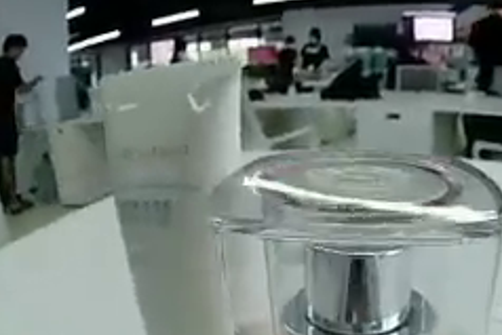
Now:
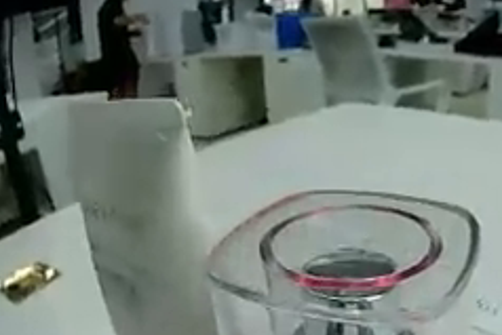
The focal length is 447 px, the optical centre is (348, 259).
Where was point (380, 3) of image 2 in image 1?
[245, 59]
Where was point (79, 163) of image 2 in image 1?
[119, 120]
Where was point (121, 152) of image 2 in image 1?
[175, 99]
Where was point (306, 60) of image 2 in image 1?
hidden
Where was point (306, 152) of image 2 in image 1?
hidden
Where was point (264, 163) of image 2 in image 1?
hidden
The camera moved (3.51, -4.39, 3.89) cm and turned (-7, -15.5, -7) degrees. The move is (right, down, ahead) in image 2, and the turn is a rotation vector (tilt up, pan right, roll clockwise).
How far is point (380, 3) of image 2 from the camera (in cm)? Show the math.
Match in image 1: (245, 59)
Lens distortion: too large to triangulate
Depth by eye: about 472.2 cm
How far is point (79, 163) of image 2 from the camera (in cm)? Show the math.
Match in image 1: (119, 120)
Lens distortion: too large to triangulate
Depth by eye: about 9.5 cm
